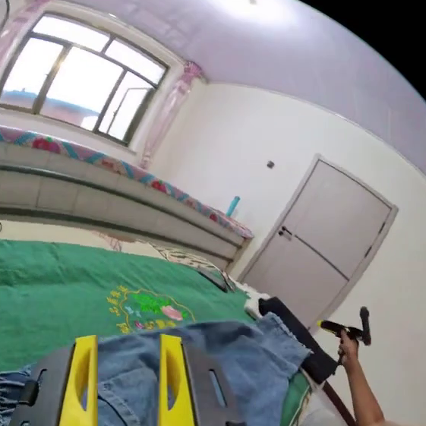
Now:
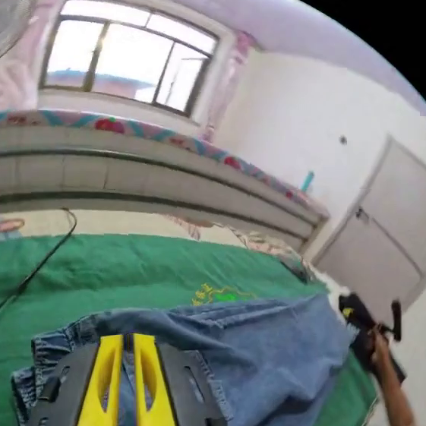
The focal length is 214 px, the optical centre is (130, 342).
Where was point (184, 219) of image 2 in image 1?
[108, 235]
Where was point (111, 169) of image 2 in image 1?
[44, 188]
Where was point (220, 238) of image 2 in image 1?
[141, 251]
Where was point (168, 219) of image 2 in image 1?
[91, 233]
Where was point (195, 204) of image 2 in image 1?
[122, 226]
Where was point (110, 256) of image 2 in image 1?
[29, 257]
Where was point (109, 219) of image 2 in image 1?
[34, 230]
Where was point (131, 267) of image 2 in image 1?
[48, 267]
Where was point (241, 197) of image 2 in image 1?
[166, 220]
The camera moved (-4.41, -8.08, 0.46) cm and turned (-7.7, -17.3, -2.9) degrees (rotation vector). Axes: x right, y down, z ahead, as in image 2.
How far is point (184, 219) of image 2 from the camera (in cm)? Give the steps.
Same point in image 1: (108, 235)
Lens distortion: too large to triangulate
Depth by eye ~ 80.3 cm
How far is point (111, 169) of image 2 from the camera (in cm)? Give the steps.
Same point in image 1: (44, 188)
Lens distortion: too large to triangulate
Depth by eye ~ 91.7 cm
